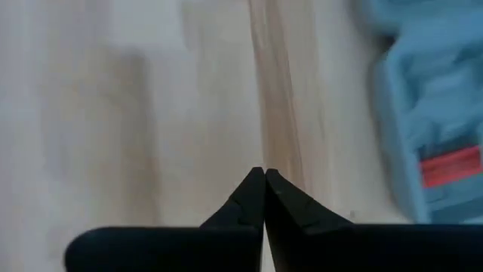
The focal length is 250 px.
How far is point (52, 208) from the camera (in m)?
0.148
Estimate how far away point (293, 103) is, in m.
0.171
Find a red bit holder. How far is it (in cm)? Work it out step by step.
Location: (441, 168)
Edges: (448, 154), (455, 180)
Size in the image = √((455 - 448)² + (180 - 154)²) = 27 px
Real size ≈ 1.9 cm
Distance from the camera = focal length · real size / size in the image = 250 · 1.9 / 27 = 17.6 cm
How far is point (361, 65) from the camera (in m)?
0.178
